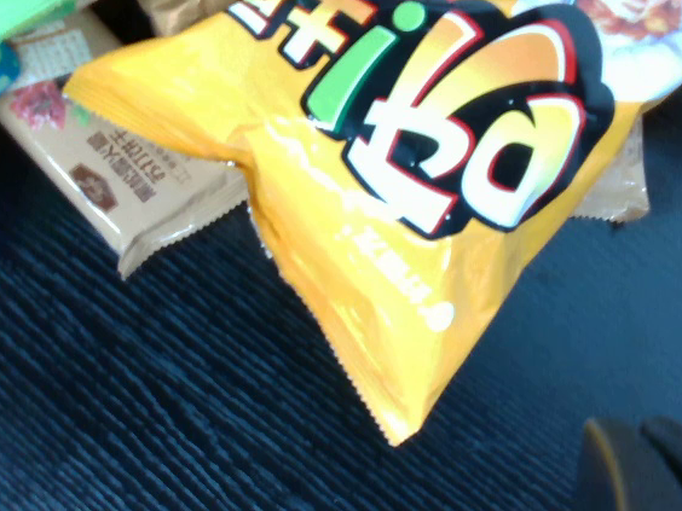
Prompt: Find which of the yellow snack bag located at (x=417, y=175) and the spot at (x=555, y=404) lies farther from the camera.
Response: the spot at (x=555, y=404)

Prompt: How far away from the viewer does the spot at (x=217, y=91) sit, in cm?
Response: about 23.5 cm

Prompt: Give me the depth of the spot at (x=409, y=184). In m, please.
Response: about 0.224 m

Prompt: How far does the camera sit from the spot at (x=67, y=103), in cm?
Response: about 27.3 cm

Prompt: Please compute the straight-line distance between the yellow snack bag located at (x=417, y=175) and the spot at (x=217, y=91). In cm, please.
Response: about 6.9 cm

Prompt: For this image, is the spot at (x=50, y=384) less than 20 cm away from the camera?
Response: no

